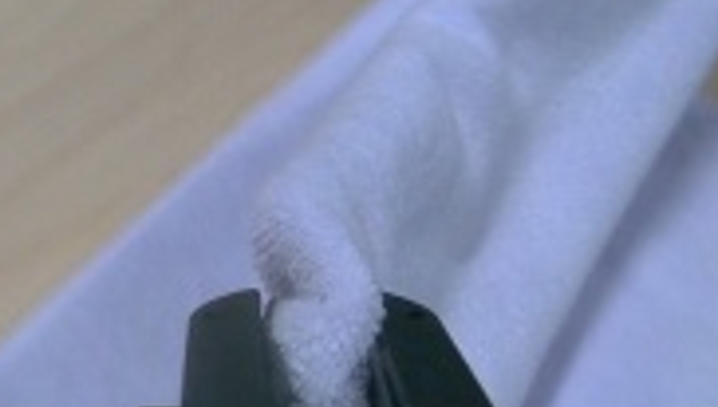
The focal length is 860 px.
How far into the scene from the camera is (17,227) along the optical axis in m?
0.266

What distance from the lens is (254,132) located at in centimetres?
31.8

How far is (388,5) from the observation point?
41.8 centimetres

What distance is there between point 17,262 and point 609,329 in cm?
18.8

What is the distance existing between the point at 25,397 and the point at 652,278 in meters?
0.212

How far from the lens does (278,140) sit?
317 millimetres

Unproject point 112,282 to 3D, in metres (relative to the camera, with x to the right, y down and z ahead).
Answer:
(-0.073, 0.023, 0.245)

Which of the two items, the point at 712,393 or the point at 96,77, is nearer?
the point at 712,393

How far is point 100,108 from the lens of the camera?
1.052 feet

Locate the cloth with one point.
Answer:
(574, 171)

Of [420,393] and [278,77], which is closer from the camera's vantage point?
[420,393]

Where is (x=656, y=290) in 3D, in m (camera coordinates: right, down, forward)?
(0.099, 0.030, 0.306)

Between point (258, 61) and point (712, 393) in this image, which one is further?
point (258, 61)

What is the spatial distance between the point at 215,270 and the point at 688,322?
0.157m

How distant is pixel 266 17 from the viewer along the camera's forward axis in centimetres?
39.4

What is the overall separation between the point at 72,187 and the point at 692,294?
21.4 cm

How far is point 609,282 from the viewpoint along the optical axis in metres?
0.301

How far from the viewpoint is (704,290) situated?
313 mm
